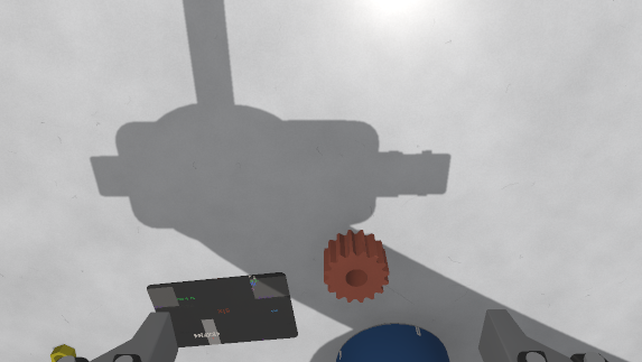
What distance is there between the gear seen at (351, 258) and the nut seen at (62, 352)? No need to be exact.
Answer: 206 millimeters
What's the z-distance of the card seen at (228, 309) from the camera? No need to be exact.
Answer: 280 millimeters
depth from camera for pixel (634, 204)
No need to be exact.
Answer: 243 millimeters
